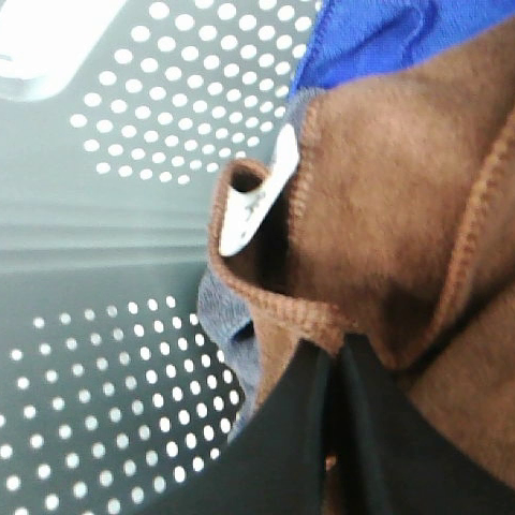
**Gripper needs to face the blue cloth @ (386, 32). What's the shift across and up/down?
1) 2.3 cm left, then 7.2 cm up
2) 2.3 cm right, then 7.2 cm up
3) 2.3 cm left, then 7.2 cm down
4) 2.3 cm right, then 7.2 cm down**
2

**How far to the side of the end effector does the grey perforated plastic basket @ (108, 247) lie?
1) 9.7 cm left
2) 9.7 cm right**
1

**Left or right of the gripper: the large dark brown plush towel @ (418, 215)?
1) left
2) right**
2

